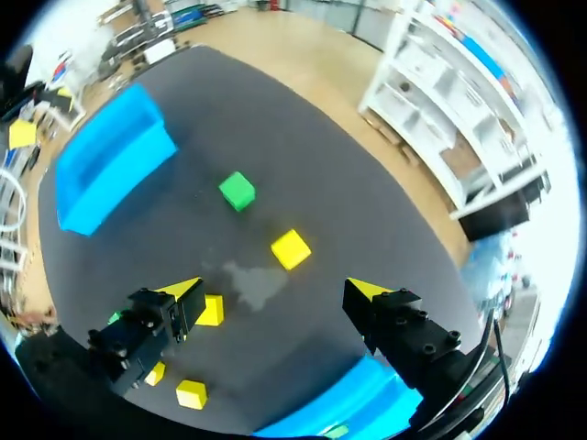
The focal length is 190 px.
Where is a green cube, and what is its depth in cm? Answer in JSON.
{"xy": [237, 190], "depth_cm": 21.2}
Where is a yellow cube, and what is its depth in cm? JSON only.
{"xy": [290, 249], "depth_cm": 19.4}
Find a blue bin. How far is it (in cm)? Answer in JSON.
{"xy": [125, 141], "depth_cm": 25.9}
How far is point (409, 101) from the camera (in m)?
0.885
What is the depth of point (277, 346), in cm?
18.8
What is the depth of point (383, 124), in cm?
118.3
